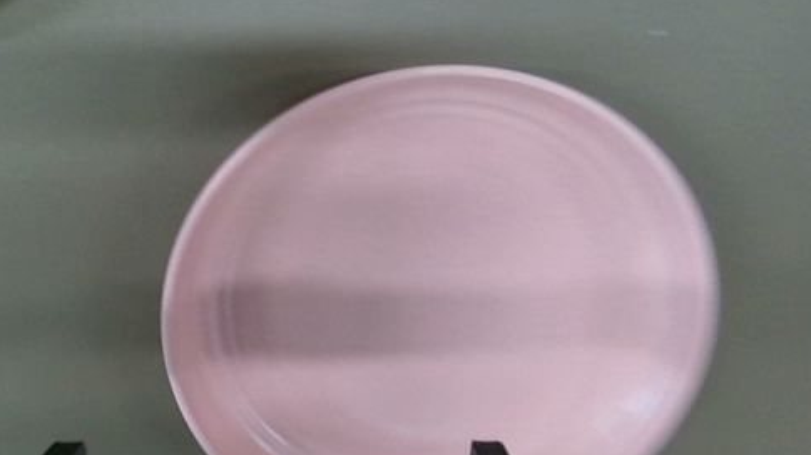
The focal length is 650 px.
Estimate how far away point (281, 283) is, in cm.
24.7
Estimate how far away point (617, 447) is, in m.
0.255
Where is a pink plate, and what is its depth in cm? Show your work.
Position in the image: (442, 306)
Opposite edges: (174, 395), (702, 219)
Size in pixels = sqrt((702 - 174)^2 + (395 - 219)^2) = 557 px
True size ≈ 19.7 cm
Depth = focal length * true size / size in pixels = 650 * 19.7 / 557 = 23.0 cm
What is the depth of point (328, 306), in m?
0.253
